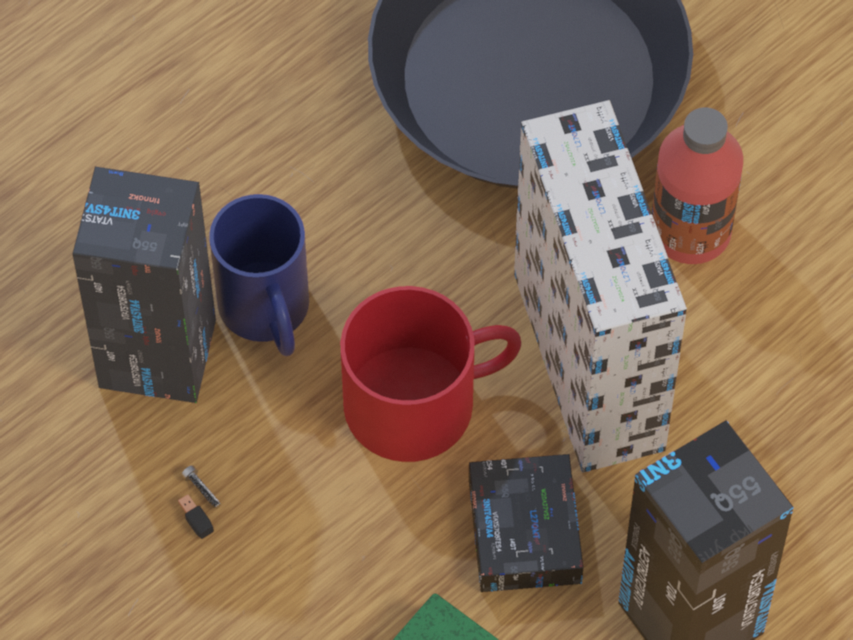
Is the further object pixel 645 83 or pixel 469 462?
pixel 645 83

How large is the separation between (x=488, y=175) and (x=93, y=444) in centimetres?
35.5

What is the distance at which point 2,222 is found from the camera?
2.343m

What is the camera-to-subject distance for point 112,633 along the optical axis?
219.0 centimetres

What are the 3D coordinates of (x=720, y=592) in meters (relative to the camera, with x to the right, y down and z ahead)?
(0.189, 0.175, 2.059)

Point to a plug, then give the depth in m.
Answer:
[196, 517], 2.218 m

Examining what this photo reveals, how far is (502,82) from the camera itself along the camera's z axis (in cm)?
239.6

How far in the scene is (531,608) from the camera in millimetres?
2198

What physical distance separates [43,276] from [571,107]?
1.347 feet

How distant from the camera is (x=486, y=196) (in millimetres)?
2354

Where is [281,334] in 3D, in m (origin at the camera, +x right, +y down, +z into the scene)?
(-0.100, 0.010, 2.223)

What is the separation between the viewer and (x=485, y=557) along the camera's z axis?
2.185 metres

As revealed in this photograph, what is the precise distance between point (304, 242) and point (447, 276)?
0.454 ft

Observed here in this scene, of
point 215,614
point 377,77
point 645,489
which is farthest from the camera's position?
point 377,77

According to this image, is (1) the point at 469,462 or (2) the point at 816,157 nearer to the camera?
(1) the point at 469,462

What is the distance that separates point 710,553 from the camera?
6.535 ft

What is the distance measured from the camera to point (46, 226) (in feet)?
7.683

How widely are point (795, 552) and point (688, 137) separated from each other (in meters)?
0.296
